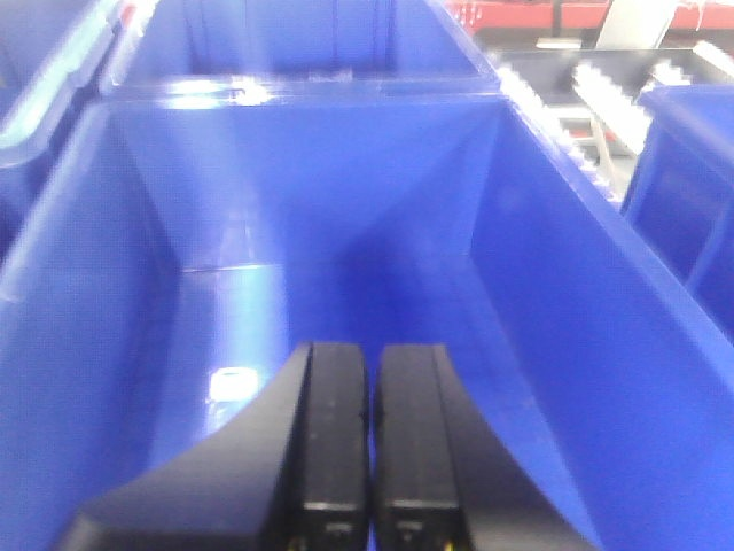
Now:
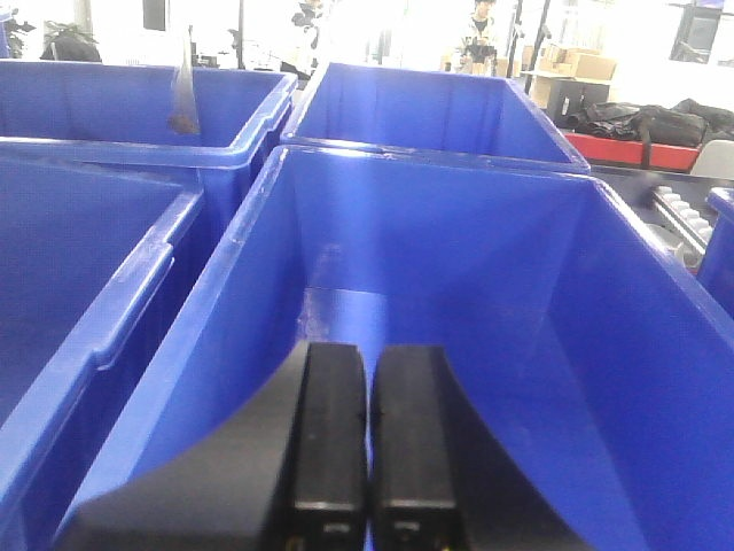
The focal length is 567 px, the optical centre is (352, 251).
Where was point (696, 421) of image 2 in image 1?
[655, 422]
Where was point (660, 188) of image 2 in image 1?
[577, 69]
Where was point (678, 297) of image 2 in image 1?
[622, 263]
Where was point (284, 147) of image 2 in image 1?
[105, 107]
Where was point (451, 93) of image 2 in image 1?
out of view
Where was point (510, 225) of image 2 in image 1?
[416, 164]
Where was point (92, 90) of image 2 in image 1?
out of view
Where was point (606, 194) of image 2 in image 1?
[522, 117]
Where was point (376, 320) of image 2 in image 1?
[274, 302]
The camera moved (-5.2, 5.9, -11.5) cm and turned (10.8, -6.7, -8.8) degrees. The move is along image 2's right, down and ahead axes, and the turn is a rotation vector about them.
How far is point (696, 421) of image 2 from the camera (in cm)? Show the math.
In image 1: (655, 422)
Lens distortion: small
Without the rotation = (655, 422) rotated by (-10.8, 6.7, 8.8) degrees = (735, 625)
Shift in y = 625 - 421 = 204 px
Pixels from centre = 625 - 251 = 374 px
Depth = (focal length * move down - pixels from centre * move ahead) / shift = (567 * 5.9 - 374 * (-11.5)) / 204 = (3345.3 - (-4301)) / 204 = 7646.3 / 204 = 37.5 cm
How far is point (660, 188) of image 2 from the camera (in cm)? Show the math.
In image 1: (577, 69)
Lens distortion: small
Without the rotation = (577, 69) rotated by (-10.8, 6.7, 8.8) degrees = (666, 216)
Shift in y = 216 - 188 = 28 px
Pixels from centre = 216 - 251 = -35 px
Depth = (focal length * move down - pixels from centre * move ahead) / shift = (567 * 5.9 - (-35) * (-11.5)) / 28 = (3345.3 - 402.5) / 28 = 2942.8 / 28 = 105.1 cm
